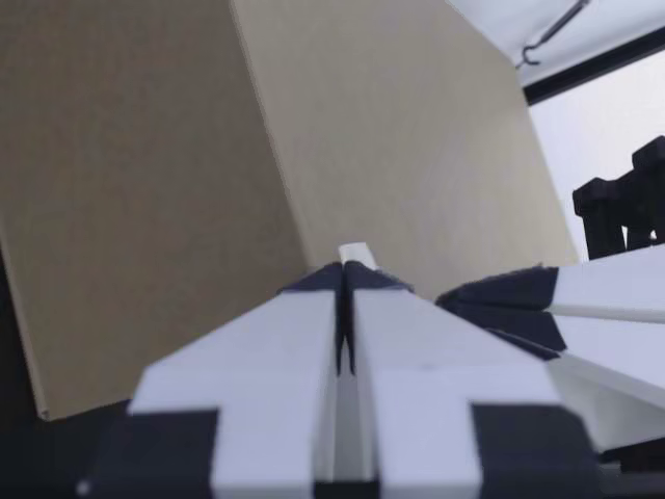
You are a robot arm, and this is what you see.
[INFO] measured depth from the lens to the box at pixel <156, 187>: 21 centimetres
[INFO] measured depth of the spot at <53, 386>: 23 centimetres
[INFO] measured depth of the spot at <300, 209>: 19 centimetres
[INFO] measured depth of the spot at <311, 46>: 23 centimetres
